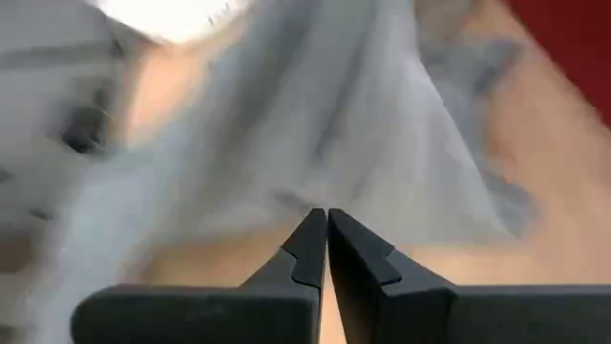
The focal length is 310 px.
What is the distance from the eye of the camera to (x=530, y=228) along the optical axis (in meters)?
0.275

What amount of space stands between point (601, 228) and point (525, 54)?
215 mm

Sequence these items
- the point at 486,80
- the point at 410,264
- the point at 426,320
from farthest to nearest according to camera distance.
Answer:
1. the point at 486,80
2. the point at 410,264
3. the point at 426,320

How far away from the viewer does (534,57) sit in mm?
365

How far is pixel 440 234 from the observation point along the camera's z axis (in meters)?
0.275

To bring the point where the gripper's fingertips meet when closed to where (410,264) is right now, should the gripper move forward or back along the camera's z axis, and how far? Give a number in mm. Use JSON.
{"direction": "back", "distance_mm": 42}

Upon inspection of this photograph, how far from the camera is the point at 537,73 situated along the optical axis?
0.355 meters

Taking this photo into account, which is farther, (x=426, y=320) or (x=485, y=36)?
(x=485, y=36)

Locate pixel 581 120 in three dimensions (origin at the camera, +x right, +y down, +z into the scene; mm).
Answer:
(290, -55, 320)

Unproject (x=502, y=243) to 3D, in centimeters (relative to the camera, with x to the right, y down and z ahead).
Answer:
(17.5, 6.2, 27.1)

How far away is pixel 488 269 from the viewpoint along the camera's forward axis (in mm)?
263

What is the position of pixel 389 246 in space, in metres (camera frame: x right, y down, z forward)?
(0.021, 0.018, 0.076)

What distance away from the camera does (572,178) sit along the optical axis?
29.3cm

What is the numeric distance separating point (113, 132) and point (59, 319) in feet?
0.667

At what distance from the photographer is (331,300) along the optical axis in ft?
0.849

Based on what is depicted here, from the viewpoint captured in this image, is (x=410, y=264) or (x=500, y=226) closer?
(x=410, y=264)

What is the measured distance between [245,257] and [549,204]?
0.284m

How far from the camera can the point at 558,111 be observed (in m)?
0.329

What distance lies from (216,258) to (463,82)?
0.326 meters

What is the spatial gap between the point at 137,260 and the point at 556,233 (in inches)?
14.83

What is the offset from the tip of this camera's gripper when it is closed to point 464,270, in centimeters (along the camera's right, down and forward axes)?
(12.6, 6.5, 15.5)

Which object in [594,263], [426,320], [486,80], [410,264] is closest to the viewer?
[426,320]

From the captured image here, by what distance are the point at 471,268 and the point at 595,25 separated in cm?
26.9

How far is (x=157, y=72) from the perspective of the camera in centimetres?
40.7

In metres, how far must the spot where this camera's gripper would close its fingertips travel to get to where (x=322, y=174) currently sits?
0.191

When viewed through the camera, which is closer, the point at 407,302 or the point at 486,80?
the point at 407,302

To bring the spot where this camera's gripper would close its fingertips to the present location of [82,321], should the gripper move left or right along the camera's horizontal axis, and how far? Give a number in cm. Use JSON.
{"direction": "left", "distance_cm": 3.5}
